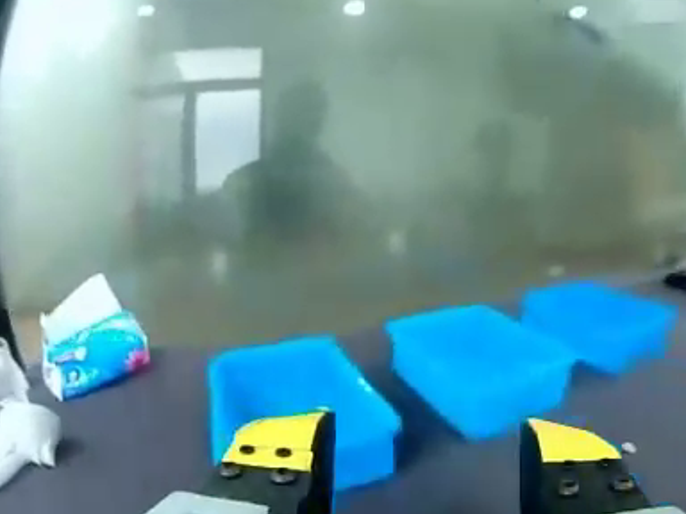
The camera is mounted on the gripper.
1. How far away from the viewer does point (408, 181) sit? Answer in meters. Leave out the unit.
0.532
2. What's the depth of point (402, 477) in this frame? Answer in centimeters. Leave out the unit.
23.1
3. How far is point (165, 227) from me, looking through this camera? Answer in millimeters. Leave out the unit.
460
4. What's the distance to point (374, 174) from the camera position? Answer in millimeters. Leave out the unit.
518
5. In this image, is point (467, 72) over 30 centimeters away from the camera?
yep
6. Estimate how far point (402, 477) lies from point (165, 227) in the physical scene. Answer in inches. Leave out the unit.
15.9
